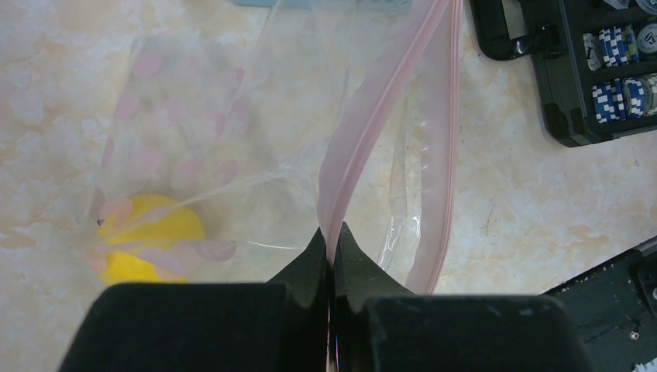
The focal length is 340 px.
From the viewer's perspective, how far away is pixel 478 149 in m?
0.349

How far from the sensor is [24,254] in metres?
0.283

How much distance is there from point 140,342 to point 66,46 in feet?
1.211

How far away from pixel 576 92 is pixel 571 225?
14.4 centimetres

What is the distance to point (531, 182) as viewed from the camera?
14.04 inches

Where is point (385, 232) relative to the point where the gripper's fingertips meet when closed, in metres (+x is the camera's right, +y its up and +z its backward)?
(0.051, -0.027, -0.183)

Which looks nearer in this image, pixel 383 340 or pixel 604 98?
pixel 383 340

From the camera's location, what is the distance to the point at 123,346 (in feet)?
0.098

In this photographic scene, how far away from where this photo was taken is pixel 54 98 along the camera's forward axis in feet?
0.952

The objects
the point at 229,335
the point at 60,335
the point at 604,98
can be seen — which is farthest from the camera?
the point at 604,98

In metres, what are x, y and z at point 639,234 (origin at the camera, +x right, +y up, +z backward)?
(0.346, -0.055, -0.375)

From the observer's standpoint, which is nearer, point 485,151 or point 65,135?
point 65,135

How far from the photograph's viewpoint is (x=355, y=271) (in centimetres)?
9.1

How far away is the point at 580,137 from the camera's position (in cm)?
32.1

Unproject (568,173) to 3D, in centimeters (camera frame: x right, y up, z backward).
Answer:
(25.7, 1.4, -36.4)

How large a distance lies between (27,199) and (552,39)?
1.631 ft

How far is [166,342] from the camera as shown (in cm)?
3.0

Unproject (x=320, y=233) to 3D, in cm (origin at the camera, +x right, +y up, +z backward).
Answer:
(-0.5, -1.8, -12.7)

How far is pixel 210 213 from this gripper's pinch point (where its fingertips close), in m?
0.195

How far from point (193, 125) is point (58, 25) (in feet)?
0.469

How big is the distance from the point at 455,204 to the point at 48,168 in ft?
1.241

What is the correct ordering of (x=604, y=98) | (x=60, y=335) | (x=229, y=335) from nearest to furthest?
(x=229, y=335) → (x=60, y=335) → (x=604, y=98)

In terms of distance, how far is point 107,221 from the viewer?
0.957ft

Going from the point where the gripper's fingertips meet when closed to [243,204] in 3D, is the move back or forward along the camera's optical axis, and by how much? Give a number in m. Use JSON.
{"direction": "forward", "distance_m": 0.163}

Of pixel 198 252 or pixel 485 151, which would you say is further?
pixel 485 151

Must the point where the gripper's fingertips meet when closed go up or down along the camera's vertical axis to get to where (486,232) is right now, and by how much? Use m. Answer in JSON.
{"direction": "down", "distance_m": 0.029}

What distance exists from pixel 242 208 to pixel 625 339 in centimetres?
43.1
